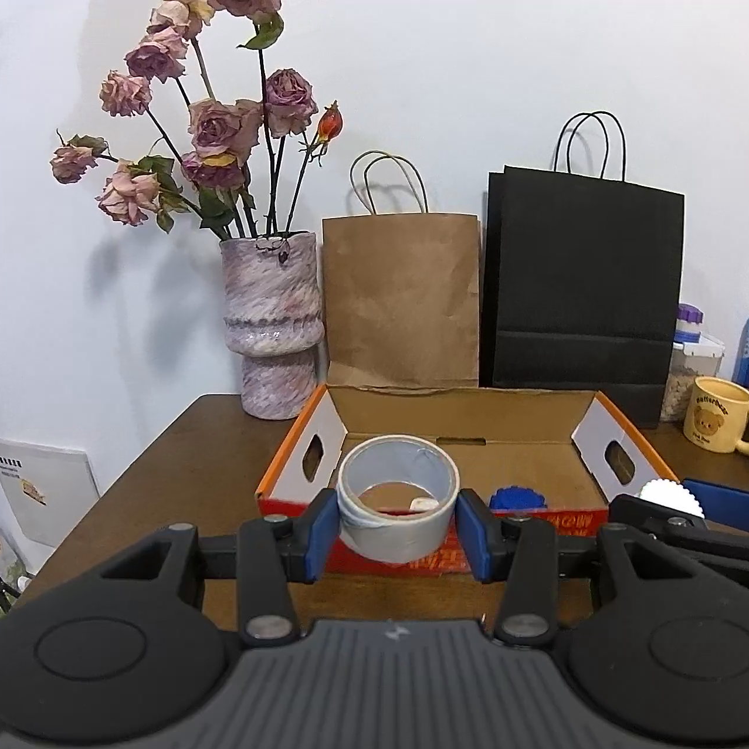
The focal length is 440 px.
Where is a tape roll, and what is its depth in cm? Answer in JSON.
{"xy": [416, 461], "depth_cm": 16.9}
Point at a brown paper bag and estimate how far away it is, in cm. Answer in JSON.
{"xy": [399, 276], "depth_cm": 54.8}
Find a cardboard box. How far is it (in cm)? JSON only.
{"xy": [569, 446], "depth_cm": 50.3}
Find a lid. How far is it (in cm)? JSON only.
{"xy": [689, 313], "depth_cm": 50.2}
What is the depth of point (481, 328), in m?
0.59
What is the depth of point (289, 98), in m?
0.35
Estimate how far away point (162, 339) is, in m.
0.66
